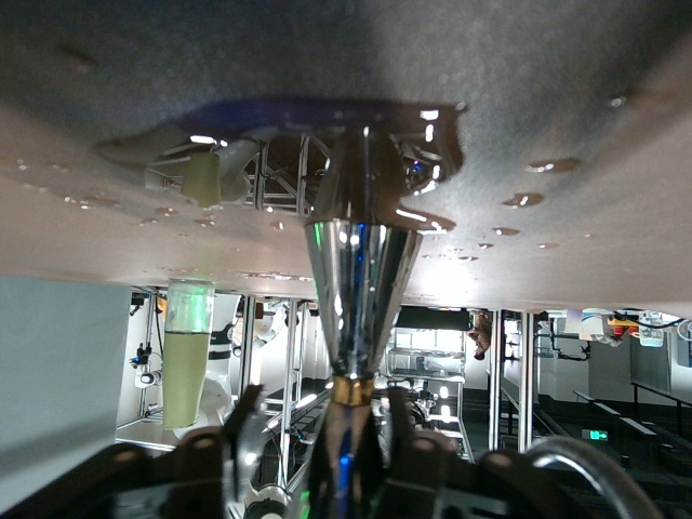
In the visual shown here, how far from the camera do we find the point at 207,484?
90 millimetres

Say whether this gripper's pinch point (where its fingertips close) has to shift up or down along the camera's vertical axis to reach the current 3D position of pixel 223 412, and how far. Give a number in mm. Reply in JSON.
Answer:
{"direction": "down", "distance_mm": 345}

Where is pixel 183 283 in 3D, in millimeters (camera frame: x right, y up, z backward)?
(-269, -32, -676)

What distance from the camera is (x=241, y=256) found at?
0.860 feet

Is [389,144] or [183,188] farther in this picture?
[183,188]

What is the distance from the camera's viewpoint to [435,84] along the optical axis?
0.167 feet

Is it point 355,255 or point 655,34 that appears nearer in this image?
point 655,34

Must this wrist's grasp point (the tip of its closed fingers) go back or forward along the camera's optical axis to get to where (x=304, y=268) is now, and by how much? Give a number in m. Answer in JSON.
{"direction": "forward", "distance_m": 0.159}

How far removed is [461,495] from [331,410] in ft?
0.152

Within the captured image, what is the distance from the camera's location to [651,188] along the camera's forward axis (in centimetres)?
8.5

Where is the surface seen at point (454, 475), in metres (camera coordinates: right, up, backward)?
(0.027, -0.055, -0.108)

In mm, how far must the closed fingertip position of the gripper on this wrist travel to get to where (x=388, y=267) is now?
73

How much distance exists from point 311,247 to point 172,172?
55 millimetres

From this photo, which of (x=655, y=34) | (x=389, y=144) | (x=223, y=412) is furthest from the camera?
(x=223, y=412)

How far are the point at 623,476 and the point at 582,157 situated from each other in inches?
4.05

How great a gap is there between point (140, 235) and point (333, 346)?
0.370ft

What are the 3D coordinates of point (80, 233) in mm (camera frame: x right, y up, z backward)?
(-123, 14, -190)

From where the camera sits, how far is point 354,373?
13.2cm

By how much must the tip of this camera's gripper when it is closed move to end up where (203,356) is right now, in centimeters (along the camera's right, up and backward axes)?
(-22.5, -8.6, -51.1)

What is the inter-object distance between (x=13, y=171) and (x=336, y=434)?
0.362 ft

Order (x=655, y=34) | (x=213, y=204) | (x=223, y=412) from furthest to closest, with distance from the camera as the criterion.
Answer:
(x=223, y=412) → (x=213, y=204) → (x=655, y=34)

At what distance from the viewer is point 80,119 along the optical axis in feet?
0.218

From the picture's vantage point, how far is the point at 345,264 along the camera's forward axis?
0.130 m

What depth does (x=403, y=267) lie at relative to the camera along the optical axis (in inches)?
5.44

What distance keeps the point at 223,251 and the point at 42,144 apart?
156mm

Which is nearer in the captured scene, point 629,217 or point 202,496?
point 202,496

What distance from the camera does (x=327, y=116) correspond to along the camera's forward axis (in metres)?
0.061
